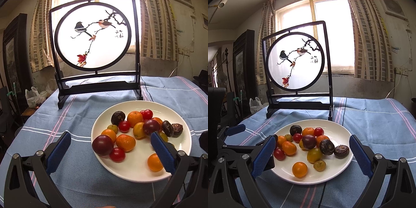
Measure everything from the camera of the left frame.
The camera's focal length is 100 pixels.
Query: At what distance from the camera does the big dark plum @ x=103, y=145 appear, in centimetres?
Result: 16.3 cm
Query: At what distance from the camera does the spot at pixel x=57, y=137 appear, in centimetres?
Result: 25.7 cm
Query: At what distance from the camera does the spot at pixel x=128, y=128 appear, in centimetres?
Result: 23.8 cm
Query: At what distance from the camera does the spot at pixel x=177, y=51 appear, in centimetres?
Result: 66.5 cm
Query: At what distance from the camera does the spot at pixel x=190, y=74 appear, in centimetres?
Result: 85.5 cm
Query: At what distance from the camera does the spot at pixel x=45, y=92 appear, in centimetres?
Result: 111.5 cm
